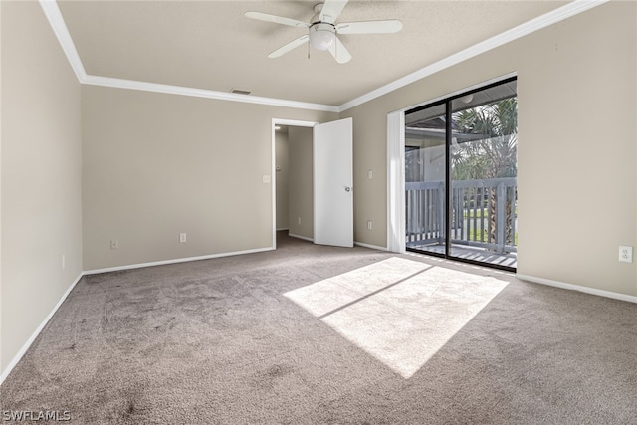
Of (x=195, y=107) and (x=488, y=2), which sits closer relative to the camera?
(x=488, y=2)

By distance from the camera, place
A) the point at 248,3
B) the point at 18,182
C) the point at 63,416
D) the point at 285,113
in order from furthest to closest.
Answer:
the point at 285,113, the point at 248,3, the point at 18,182, the point at 63,416

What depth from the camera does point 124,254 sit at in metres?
4.41

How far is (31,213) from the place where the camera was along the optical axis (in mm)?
2219

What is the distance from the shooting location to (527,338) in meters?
2.09

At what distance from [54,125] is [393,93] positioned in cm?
396

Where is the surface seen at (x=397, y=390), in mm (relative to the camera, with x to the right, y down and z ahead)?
(356, 802, 1573)

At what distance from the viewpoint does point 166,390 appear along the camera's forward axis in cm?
160

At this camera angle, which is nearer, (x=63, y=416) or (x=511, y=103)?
(x=63, y=416)

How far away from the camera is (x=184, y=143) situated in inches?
188

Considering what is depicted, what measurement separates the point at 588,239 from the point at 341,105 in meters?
4.13

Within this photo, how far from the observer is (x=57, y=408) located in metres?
1.47

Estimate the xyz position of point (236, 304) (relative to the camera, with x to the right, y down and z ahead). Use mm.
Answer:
(-672, 749, 2857)

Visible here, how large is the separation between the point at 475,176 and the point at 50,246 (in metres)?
4.32

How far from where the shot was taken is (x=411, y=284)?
3.34 meters

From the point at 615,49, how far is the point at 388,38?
181 centimetres

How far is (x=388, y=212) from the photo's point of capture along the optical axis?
5125 millimetres

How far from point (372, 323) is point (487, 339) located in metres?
0.70

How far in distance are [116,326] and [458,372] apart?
7.17 feet

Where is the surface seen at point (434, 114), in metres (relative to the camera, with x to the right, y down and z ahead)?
(1.54, -1.30, 4.64)

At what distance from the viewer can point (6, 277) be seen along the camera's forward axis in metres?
1.80

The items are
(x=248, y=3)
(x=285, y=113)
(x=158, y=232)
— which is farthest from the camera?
(x=285, y=113)

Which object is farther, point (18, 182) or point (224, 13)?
point (224, 13)
